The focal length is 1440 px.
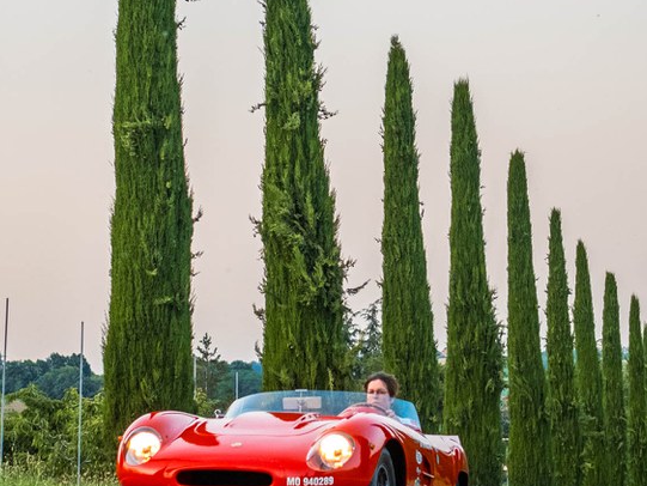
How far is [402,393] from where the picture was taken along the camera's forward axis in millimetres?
27416

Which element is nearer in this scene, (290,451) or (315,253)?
(290,451)

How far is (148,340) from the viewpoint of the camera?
780 inches

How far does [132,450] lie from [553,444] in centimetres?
2791

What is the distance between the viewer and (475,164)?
34.0 m

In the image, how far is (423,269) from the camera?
96.4 ft

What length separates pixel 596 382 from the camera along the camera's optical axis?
43.0 meters

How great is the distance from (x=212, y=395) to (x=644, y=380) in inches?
714

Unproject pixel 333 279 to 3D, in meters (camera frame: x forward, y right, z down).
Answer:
(22.99, 0.16, 0.58)

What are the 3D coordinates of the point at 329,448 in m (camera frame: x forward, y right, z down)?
(9.17, 0.04, 1.31)

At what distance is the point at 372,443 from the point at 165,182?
38.8ft

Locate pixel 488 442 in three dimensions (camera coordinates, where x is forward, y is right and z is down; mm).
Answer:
(31171, 3599, 4335)

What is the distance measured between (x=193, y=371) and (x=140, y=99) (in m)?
4.19

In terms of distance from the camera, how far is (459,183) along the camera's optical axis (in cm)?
3361

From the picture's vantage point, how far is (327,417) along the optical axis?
9.90m

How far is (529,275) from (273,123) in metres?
15.6

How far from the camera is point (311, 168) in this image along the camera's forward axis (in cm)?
2335

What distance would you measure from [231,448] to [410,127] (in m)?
21.6

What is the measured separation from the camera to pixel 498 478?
31650mm

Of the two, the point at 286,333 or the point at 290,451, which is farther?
the point at 286,333
